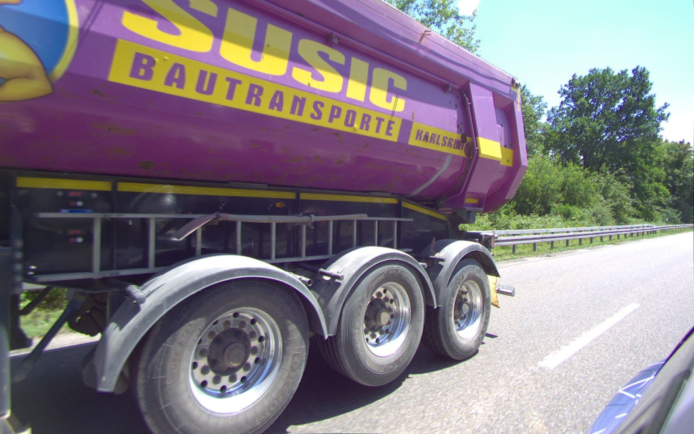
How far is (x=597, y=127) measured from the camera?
1876 inches

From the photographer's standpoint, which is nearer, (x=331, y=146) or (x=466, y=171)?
(x=331, y=146)

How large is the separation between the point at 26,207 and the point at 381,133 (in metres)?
2.31

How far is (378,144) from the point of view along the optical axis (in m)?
3.03

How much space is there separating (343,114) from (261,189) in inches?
32.0

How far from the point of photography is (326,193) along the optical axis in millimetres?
3115

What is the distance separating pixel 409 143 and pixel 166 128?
6.57ft

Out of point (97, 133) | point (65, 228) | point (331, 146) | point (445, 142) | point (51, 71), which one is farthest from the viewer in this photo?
point (445, 142)

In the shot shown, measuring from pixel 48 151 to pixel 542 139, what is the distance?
2577 inches

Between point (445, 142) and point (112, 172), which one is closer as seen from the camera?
point (112, 172)

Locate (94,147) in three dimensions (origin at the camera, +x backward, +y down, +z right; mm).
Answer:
(-1932, -338, -1337)

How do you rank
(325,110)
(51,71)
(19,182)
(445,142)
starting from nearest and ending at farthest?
(51,71), (19,182), (325,110), (445,142)

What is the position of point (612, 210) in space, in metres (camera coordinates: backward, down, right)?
(-29.69, -0.20, 22.30)

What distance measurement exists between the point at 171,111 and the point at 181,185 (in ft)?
1.69

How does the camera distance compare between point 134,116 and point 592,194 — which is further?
point 592,194

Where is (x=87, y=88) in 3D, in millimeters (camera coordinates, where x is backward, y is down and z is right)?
(-1686, -563, -1196)

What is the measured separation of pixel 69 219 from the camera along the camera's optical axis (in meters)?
1.97

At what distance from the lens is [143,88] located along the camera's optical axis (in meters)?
1.83

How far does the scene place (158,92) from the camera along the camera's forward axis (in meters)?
1.87

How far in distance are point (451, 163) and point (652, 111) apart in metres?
61.2

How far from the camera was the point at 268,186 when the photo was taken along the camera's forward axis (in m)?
2.74

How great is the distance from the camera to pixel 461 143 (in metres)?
3.72

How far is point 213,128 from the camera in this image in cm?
216
